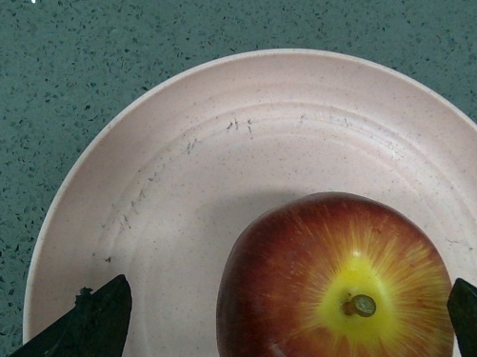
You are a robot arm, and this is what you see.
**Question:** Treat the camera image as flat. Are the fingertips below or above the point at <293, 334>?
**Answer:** Above.

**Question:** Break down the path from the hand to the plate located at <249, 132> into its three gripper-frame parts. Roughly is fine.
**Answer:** 1 cm left; 1 cm up; 10 cm forward.

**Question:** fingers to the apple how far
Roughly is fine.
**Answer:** 2 cm.

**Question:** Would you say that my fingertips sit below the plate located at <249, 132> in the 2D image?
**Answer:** Yes.

